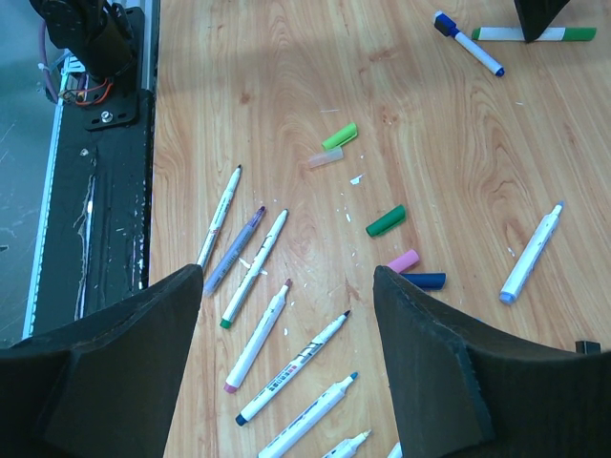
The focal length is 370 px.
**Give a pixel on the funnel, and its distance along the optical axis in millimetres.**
not in frame

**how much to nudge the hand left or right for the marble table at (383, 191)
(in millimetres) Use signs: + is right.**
no marble table in view

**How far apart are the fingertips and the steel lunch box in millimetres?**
not visible

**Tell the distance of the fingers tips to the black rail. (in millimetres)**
368

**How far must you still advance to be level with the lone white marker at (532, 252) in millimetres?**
112

